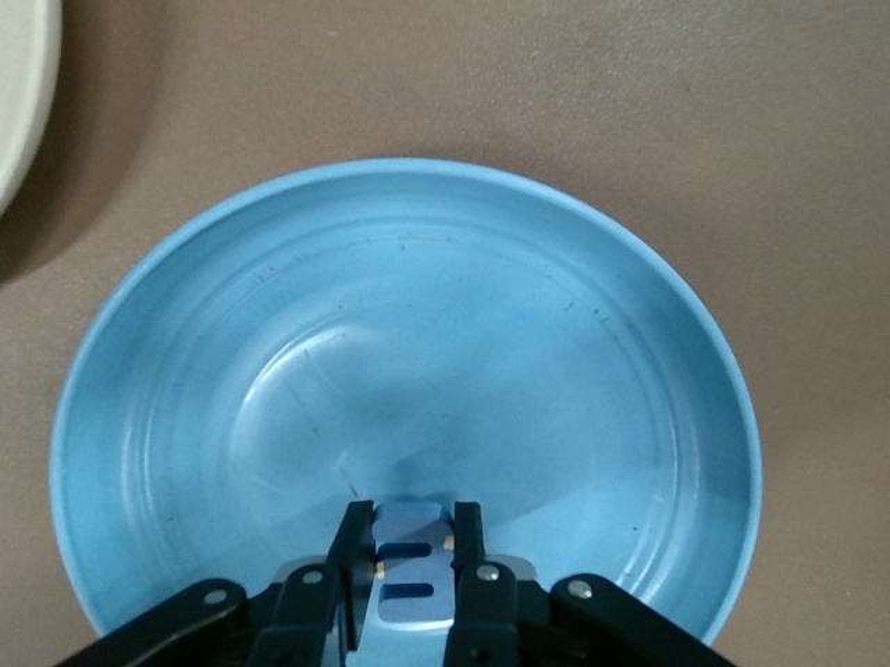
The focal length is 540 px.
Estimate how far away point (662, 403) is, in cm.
16.1
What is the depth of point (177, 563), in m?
0.17
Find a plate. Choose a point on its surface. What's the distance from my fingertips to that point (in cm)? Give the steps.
Where the fingertips would meet: at (412, 531), depth ≈ 16.4 cm
Plate: at (378, 330), depth ≈ 16.0 cm
Forward = object depth - fingertip depth = 16.0 - 16.4 = -0.4 cm
Right of the fingertips ≈ -1.0 cm
Down from the fingertips ≈ -6.1 cm
Straight-line distance = √(forward² + right² + down²) = √((-0.4)² + (-1.0)² + (-6.1)²) = 6.2 cm
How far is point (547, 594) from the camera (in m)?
0.12
